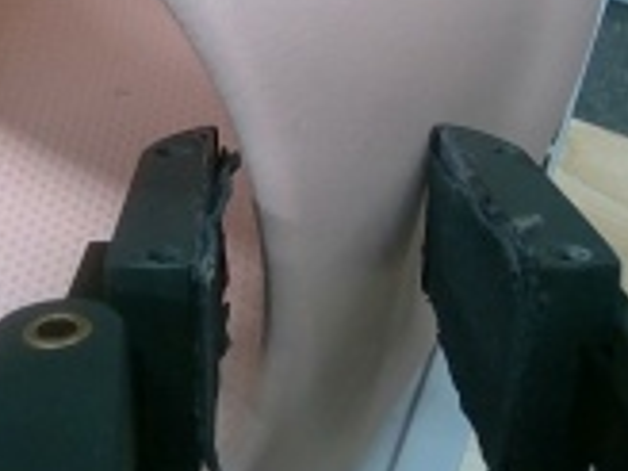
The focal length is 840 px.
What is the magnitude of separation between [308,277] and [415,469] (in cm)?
6.1

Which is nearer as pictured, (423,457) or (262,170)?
(262,170)

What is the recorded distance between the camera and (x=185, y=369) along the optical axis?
0.253 feet

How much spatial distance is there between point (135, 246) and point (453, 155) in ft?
0.126

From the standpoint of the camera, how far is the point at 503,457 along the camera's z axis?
0.082 metres

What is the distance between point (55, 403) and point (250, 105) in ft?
0.111

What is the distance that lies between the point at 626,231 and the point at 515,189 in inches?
10.51

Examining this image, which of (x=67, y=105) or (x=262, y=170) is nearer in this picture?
(x=262, y=170)

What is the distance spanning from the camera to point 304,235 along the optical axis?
86 mm

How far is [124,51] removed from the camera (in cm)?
14.3

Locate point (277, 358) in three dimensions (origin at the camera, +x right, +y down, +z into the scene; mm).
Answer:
(-4, 13, 89)

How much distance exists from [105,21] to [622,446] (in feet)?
0.359

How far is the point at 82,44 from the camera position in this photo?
144 mm

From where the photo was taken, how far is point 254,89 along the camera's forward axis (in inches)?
3.17

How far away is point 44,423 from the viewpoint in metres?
0.061

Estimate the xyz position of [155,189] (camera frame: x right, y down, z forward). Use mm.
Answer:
(-17, -5, 88)

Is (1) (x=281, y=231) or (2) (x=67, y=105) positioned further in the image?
(2) (x=67, y=105)

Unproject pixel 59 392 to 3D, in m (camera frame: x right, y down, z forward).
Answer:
(-0.020, 0.012, 0.064)

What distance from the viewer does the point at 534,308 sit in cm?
7.6

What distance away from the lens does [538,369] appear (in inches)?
3.07
